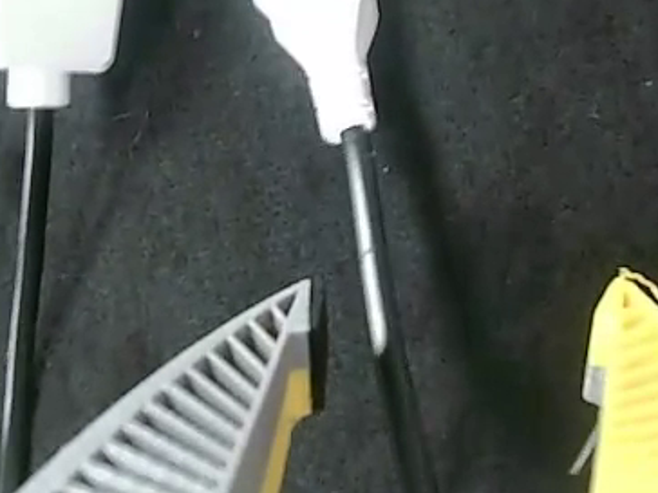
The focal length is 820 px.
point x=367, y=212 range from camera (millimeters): 146
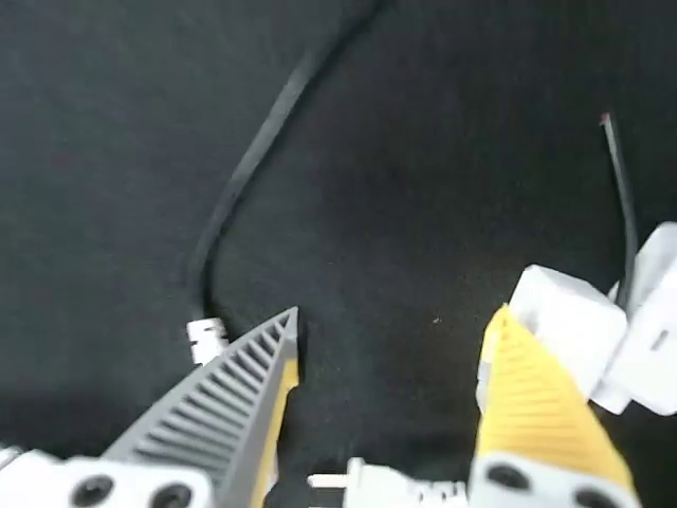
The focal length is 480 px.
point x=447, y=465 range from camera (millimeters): 169
